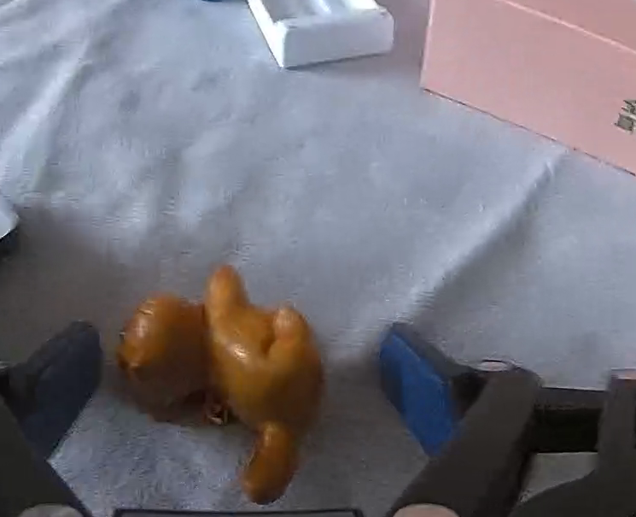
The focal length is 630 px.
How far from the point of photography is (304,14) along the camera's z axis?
25.8 cm

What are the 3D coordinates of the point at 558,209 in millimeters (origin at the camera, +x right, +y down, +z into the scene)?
(82, -15, 207)

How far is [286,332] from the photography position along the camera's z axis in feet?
0.453

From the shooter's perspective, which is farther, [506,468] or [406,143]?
[406,143]

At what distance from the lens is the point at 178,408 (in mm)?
157

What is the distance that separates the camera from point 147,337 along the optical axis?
0.461 ft

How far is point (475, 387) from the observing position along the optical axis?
0.105 metres

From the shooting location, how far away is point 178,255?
18.8cm

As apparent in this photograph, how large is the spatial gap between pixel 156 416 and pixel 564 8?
174 mm

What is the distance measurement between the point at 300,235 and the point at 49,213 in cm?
8.1

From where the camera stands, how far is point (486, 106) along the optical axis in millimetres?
232

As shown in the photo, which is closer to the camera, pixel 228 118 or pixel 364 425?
pixel 364 425

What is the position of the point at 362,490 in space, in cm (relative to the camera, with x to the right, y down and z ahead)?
(1.2, 5.7, 15.0)

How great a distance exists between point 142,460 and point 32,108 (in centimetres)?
14.6

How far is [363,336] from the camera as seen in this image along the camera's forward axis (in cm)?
17.5

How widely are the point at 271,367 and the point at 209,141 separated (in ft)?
0.356

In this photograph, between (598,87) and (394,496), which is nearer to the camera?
(394,496)
